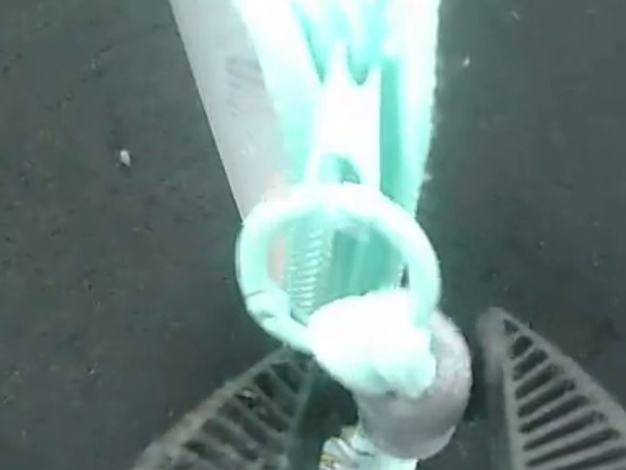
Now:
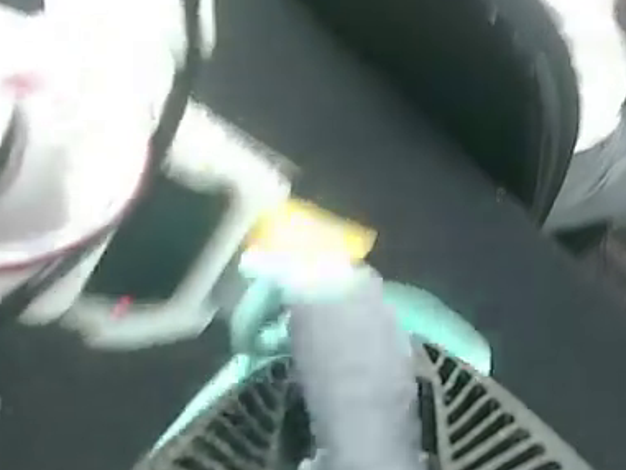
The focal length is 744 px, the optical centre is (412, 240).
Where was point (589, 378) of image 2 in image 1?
out of view
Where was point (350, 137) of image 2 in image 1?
out of view
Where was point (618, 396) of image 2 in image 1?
out of view
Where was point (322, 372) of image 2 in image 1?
moved
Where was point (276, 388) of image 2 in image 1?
on the gripper
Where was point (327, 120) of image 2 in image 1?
out of view
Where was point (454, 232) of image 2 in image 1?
out of view
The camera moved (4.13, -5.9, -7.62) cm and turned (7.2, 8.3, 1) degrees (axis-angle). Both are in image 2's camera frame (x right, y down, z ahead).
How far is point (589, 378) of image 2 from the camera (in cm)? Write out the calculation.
In image 1: out of view, so can't triangulate
Depth ~ 48.6 cm
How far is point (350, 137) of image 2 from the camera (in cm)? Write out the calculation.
In image 1: out of view, so can't triangulate
Depth ~ 53.9 cm
